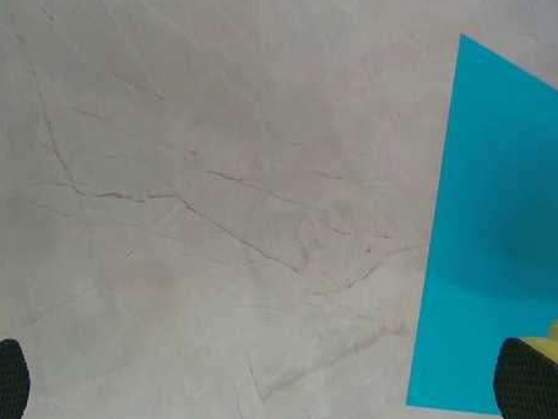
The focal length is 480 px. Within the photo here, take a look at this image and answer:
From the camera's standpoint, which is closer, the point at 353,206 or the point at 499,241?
the point at 353,206

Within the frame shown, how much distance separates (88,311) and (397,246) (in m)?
0.138

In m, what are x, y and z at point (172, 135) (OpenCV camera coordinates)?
(-0.040, -0.028, 0.176)

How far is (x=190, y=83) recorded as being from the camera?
0.180m

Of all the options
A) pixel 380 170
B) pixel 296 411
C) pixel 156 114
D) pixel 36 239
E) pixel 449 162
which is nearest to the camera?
pixel 36 239

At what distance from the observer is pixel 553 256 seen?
286 mm

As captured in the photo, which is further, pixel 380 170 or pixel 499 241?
pixel 499 241

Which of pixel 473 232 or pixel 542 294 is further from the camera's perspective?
pixel 542 294

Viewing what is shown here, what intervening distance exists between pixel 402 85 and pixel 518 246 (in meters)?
0.114

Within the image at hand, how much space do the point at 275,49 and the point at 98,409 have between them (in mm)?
151

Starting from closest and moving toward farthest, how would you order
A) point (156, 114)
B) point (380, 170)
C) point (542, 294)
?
point (156, 114), point (380, 170), point (542, 294)

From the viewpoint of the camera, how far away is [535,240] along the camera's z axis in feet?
0.915

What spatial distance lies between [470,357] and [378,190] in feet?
0.329

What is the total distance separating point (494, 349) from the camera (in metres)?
0.259

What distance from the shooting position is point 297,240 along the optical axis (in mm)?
202

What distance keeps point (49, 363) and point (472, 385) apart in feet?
0.655

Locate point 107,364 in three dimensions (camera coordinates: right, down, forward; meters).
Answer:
(-0.058, 0.053, 0.163)

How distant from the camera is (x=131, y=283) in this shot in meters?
0.168

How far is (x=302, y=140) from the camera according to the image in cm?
20.4

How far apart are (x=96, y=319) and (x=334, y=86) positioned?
136 millimetres

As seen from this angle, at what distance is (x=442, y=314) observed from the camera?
241 millimetres

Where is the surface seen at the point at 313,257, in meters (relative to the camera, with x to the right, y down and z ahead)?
(0.014, 0.020, 0.205)

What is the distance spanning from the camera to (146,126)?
172 mm
